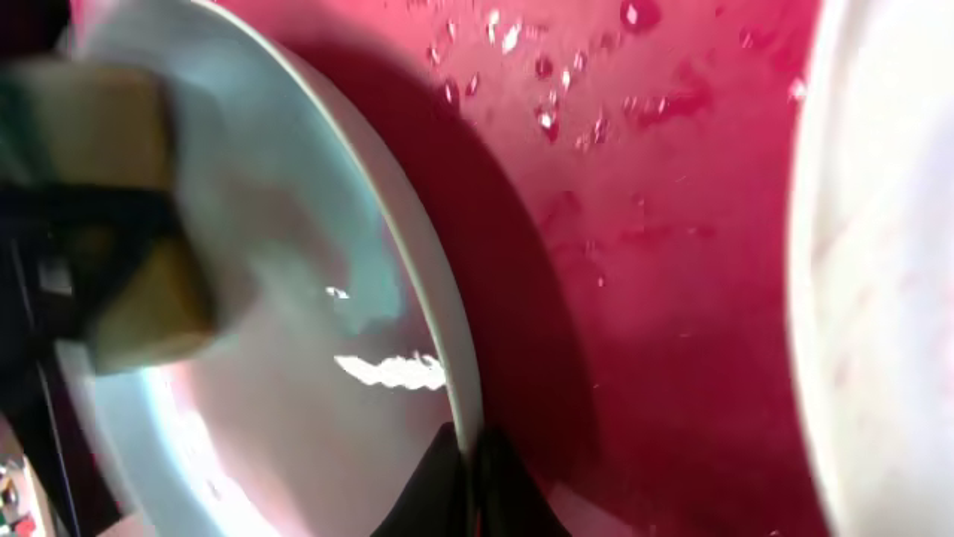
which direction does the yellow-backed sponge located at (x=128, y=224) need to be dragged to reach the tray located at (x=655, y=255), right or left?
(A) right
(B) left
Answer: A
The yellow-backed sponge located at (x=128, y=224) is the goal; which way does the tray located at (x=655, y=255) move relative to the camera: farther or closer?
(A) farther
(B) closer
Answer: A
